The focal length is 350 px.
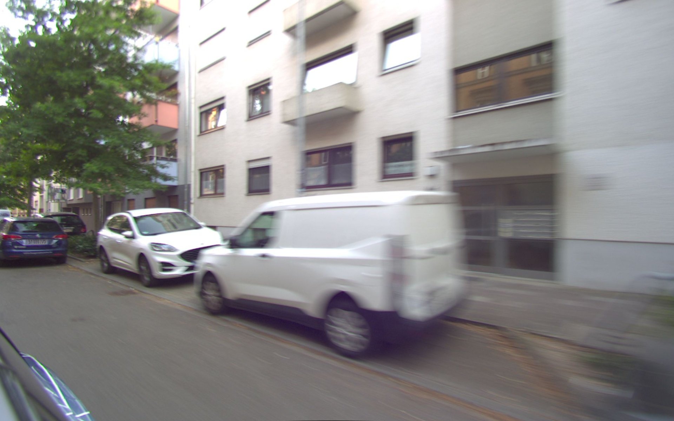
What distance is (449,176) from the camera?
800 cm

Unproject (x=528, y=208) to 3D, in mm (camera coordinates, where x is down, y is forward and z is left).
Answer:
(-14, 6847, -3855)

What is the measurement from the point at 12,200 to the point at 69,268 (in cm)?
3074

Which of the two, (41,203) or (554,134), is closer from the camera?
(554,134)

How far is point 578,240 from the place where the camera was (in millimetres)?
6388

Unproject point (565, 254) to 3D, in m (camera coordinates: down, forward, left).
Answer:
(0.81, 6.49, -4.33)

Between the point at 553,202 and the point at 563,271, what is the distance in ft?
4.17

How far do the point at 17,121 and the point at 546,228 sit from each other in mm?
15673

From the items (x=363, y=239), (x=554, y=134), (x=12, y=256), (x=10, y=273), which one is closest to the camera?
(x=363, y=239)

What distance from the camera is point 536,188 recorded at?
6916mm

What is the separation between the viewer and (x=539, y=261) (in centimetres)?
686

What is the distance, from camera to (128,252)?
27.3ft

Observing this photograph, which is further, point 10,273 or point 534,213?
point 10,273

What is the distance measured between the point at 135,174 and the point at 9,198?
93.1ft

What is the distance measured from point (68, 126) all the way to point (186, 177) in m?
4.91

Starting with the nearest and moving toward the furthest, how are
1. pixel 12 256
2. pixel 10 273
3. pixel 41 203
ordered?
pixel 10 273 → pixel 12 256 → pixel 41 203

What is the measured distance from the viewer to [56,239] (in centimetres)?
1250

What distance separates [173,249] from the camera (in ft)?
24.0

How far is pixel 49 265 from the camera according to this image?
10.3 metres

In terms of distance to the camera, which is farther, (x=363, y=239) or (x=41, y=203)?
(x=41, y=203)

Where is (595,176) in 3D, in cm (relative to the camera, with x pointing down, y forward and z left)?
(-56, 620, -467)

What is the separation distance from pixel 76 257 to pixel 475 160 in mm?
12988

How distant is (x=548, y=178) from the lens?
6793 millimetres
